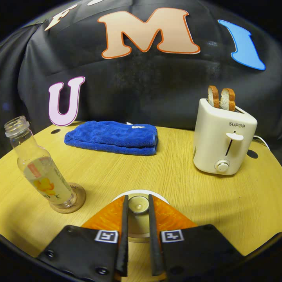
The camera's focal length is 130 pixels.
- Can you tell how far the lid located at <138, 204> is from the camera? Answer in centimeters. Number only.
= 12.4
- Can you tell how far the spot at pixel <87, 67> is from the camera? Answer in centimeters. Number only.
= 47.3
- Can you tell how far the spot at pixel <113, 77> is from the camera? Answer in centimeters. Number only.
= 48.8
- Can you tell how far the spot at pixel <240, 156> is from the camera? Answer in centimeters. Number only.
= 21.3
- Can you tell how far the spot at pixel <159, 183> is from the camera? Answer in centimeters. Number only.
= 26.2
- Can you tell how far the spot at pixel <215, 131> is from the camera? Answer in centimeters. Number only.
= 22.0
